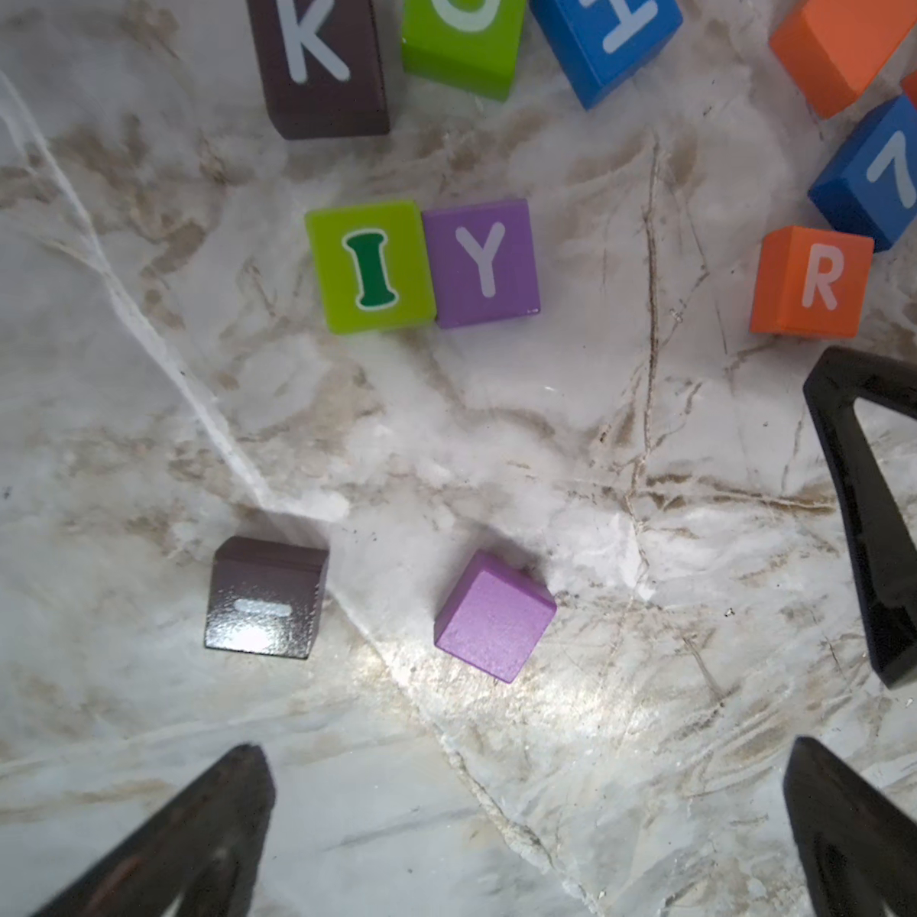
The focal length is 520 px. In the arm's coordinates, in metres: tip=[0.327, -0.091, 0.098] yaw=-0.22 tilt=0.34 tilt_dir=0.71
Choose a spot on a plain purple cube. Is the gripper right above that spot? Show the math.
Plain purple cube: pixel (492, 617)
Going straight down, the gripper lands at: (482, 600)
Offset right in the image ~ 0.002 m
Offset up in the image ~ -0.006 m
Image right, in the arm's axes = (cos(yaw), sin(yaw)) = (cos(-0.22), sin(-0.22)) = (0.976, -0.218)
Image up, in the arm's axes = (-sin(yaw), cos(yaw)) = (0.218, 0.976)
Move = offset right * image right + offset up * image up = 0.002 * (0.976, -0.218) + (-0.006) * (0.218, 0.976) = (0.001, -0.006) m
Goal = tip + move = (0.327, -0.091) + (0.001, -0.006) = (0.328, -0.097) m
Length of the move = sqrt(0.001**2 + (-0.006)**2) = 0.006 m
Lined up (within 0.02 m)? 0.006 < 0.02, so yes
